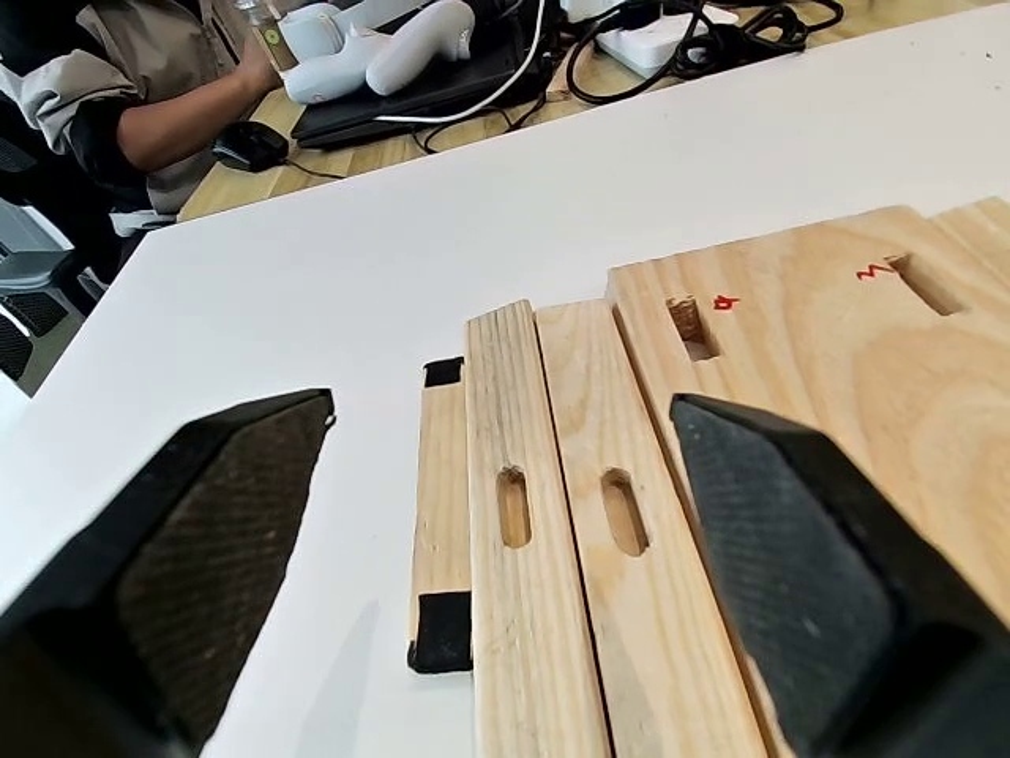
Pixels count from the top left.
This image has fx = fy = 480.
<question>The thin crossbar located at (444, 520) — real length?</question>
<answer>13.1 cm.</answer>
<question>distance camera the thin crossbar located at (444, 520)</question>
<answer>17.4 cm.</answer>
